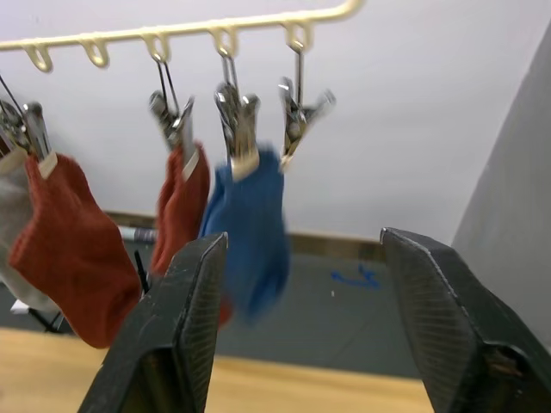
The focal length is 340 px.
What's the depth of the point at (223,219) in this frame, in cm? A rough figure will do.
22
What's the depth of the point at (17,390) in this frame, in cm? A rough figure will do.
28
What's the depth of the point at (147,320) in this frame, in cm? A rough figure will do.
6
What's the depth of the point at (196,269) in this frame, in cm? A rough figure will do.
7
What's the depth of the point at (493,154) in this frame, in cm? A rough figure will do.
88
